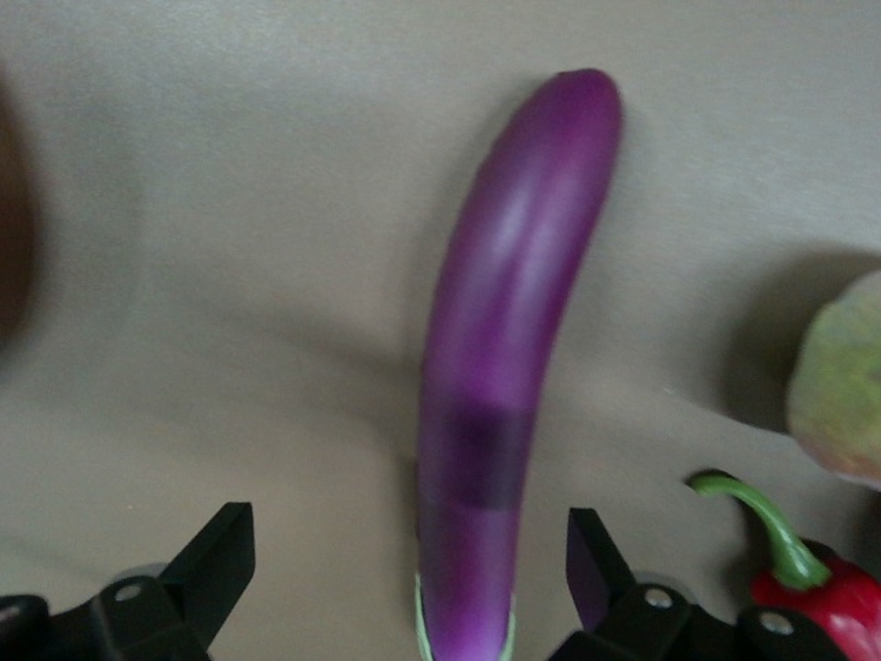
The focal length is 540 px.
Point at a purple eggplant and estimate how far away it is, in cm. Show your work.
Location: (510, 372)
Edge pixels: (425, 344), (545, 372)
Size in the image = √((545 - 425)² + (372 - 344)²) = 123 px
Actual size ≈ 3.6 cm
Depth = focal length · actual size / size in the image = 540 · 3.6 / 123 = 15.8 cm
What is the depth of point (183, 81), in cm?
17.3
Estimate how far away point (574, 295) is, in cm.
18.2
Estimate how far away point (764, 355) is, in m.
0.18
